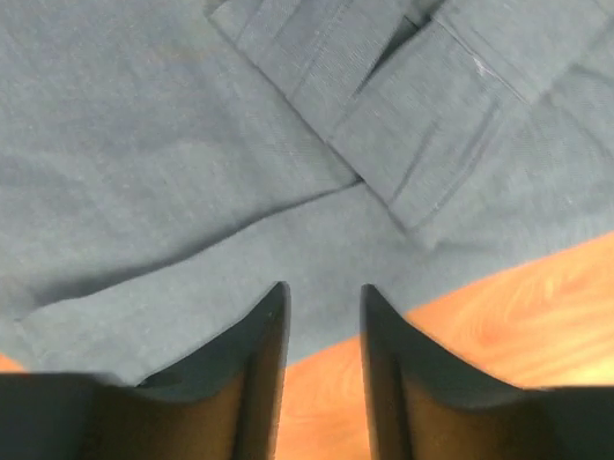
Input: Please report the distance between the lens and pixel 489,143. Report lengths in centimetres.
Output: approximately 20.4 centimetres
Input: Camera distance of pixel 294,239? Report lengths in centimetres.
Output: approximately 22.4 centimetres
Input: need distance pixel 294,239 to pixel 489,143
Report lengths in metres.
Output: approximately 0.103 metres
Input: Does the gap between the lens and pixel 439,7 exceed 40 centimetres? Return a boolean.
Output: false
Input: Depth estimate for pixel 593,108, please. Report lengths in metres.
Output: approximately 0.197 metres
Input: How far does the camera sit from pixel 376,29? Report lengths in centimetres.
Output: approximately 18.9 centimetres
